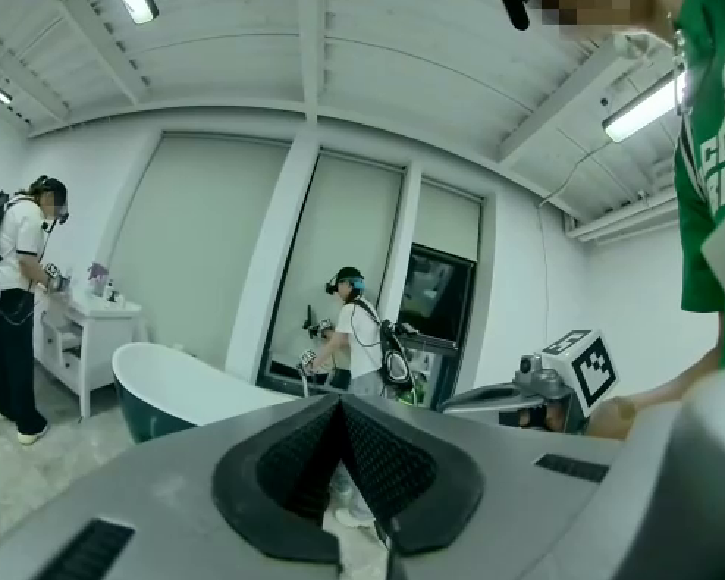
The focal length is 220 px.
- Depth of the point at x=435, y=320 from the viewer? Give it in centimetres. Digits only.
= 196
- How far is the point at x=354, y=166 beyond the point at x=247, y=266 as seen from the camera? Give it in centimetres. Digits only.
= 27
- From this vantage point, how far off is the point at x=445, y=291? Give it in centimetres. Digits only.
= 200
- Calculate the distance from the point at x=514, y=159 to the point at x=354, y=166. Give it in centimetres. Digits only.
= 142
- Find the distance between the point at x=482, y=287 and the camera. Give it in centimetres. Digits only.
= 190
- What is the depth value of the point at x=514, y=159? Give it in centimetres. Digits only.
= 159
